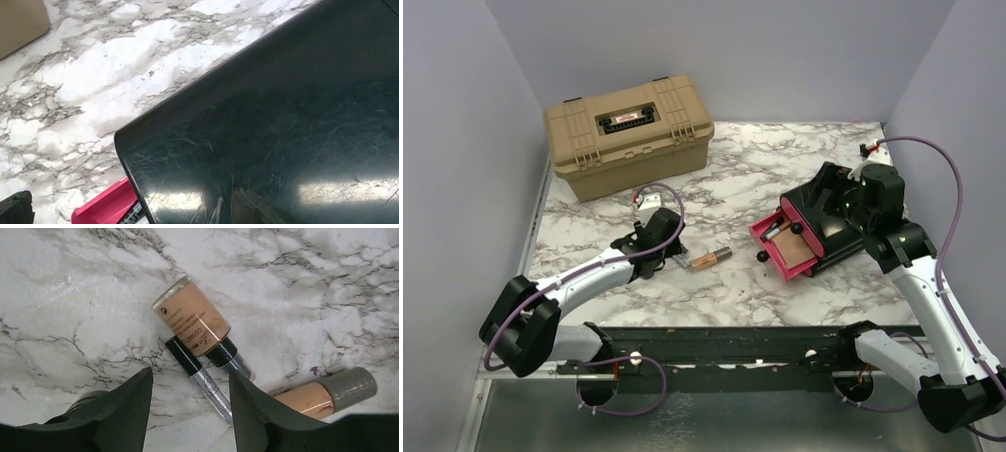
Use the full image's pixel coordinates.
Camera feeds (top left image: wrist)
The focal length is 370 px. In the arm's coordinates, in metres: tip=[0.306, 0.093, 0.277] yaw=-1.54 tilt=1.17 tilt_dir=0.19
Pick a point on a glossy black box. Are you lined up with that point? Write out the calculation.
Glossy black box: pixel (312, 112)
Spot straight below the gripper: (185, 217)
Offset right in the picture ~ 0.077 m
Offset up in the picture ~ 0.053 m
Picture right, in the arm's axes = (cos(yaw), sin(yaw)) = (cos(-1.54), sin(-1.54)) = (0.031, -1.000)
Picture up, in the arm's axes = (-sin(yaw), cos(yaw)) = (1.000, 0.031)
Move = offset right * picture right + offset up * picture up = 0.077 * (0.031, -1.000) + 0.053 * (1.000, 0.031) = (0.055, -0.075) m
New position = tip + move = (0.306, 0.093) + (0.055, -0.075) = (0.361, 0.018) m
Distance to move = sqrt(0.055**2 + (-0.075)**2) = 0.093 m
Lined up (within 0.02 m)? 0.093 >= 0.02, so no
